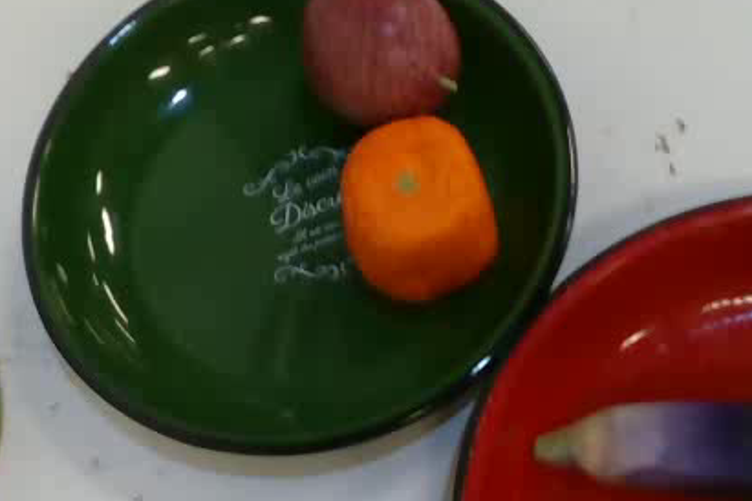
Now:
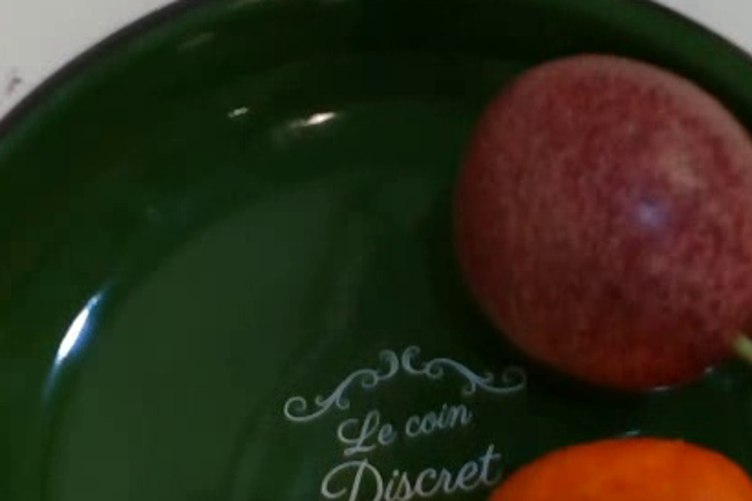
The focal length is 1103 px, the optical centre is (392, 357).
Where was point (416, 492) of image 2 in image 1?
[317, 210]
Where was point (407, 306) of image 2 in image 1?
[296, 128]
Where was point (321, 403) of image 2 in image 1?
[261, 182]
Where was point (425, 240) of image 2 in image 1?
[299, 96]
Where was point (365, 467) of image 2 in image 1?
[290, 205]
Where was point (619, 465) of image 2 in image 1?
[390, 129]
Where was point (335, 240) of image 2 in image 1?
[253, 106]
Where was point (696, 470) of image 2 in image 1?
[423, 123]
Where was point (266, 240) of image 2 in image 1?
[218, 115]
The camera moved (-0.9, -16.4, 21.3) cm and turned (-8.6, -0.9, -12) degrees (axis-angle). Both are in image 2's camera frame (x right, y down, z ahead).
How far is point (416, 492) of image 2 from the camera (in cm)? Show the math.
Same point in image 1: (317, 210)
Lens distortion: small
Without the rotation = (317, 210) rotated by (8.6, 0.9, 12) degrees = (383, 27)
Parallax in y = 27 - 492 = -465 px
Pixels from centre = 27 - 357 = -330 px
Depth = (focal length * move down - pixels from centre * move ahead) / parallax = (1103 * (-16.4) - (-330) * 21.3) / (-465) = (-18089.2 - (-7029)) / (-465) = -11060.2 / (-465) = 23.8 cm
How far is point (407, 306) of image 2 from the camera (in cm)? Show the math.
Same point in image 1: (296, 128)
Lens distortion: small
Without the rotation = (296, 128) rotated by (8.6, 0.9, 12) degrees = (379, -64)
Parallax in y = -64 - 306 = -370 px
Pixels from centre = -64 - 357 = -421 px
Depth = (focal length * move down - pixels from centre * move ahead) / parallax = (1103 * (-16.4) - (-421) * 21.3) / (-370) = (-18089.2 - (-8967.3)) / (-370) = -9121.9 / (-370) = 24.7 cm
